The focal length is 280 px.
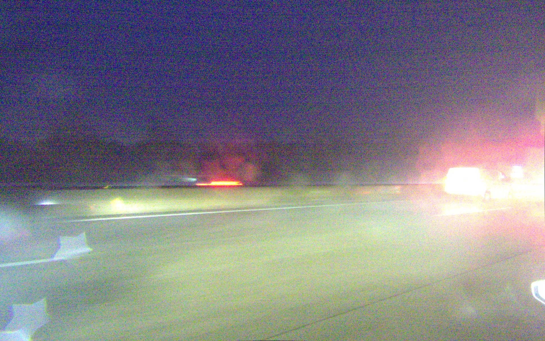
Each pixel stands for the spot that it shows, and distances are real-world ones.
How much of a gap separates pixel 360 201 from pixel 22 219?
43.0 ft

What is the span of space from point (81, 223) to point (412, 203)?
41.9 feet

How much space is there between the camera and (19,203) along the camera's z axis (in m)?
7.95

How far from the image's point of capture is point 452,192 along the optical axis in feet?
49.2

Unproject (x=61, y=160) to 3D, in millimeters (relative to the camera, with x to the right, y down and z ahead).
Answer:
(-24053, -1259, 31500)

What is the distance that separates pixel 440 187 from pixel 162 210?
14.4 metres

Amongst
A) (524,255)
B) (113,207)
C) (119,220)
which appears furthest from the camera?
(113,207)

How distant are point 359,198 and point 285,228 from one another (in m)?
8.71

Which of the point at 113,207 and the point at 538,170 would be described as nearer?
the point at 113,207

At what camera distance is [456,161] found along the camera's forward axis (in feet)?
49.2

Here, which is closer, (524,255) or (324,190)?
(524,255)

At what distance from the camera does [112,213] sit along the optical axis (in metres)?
8.97

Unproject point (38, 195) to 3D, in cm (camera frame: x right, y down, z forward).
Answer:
(-694, 65, 820)

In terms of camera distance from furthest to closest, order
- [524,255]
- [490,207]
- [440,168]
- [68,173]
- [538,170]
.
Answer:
1. [68,173]
2. [538,170]
3. [440,168]
4. [490,207]
5. [524,255]

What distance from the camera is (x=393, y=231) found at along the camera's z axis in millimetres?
7352

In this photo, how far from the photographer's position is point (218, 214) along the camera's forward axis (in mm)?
9793

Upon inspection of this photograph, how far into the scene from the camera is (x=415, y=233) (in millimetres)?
7109

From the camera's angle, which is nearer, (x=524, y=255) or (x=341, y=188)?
(x=524, y=255)

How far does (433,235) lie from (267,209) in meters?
5.59

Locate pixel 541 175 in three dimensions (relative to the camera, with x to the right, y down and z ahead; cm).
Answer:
(2613, 30, 2738)

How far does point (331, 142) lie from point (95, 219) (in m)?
48.0

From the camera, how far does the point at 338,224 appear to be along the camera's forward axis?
7.93 m

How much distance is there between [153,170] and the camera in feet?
117
